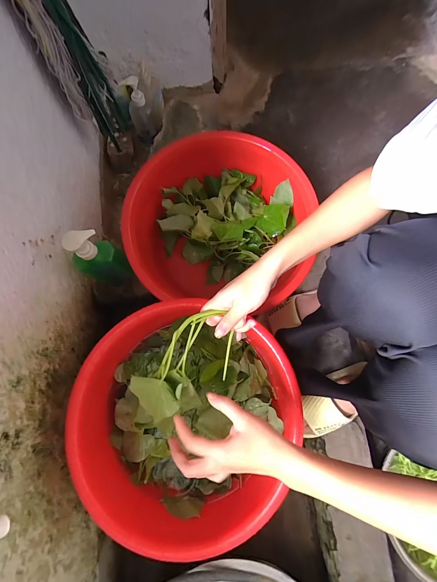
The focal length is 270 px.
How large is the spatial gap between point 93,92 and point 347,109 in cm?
80.6

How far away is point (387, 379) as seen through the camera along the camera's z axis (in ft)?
0.827

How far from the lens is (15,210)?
0.435 metres

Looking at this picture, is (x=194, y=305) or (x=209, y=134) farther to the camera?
(x=209, y=134)

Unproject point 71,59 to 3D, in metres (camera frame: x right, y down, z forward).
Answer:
(-0.293, -0.463, 0.529)

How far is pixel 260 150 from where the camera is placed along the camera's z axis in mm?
572

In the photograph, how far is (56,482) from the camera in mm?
459

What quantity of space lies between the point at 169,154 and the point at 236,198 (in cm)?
18.3

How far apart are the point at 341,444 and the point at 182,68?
114.3cm

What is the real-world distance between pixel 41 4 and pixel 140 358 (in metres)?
0.628

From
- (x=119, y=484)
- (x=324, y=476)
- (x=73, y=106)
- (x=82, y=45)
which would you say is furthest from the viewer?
(x=73, y=106)

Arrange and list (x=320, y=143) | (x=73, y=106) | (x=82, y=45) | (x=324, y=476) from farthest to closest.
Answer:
(x=320, y=143) > (x=73, y=106) > (x=82, y=45) > (x=324, y=476)

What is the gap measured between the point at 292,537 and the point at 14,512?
629 millimetres

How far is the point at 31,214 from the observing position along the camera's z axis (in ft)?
1.560

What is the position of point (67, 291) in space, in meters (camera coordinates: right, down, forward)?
(-0.321, 0.002, 0.563)

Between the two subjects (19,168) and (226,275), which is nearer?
(19,168)

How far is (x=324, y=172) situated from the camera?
2.772 feet

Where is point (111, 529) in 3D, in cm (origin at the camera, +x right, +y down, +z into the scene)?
(-14.7, 32.6, 36.3)

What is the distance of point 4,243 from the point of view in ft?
1.325

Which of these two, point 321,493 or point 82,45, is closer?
point 321,493

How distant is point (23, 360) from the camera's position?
1.362 feet

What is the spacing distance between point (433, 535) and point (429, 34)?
4.989ft

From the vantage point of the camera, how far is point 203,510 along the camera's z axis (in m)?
0.417
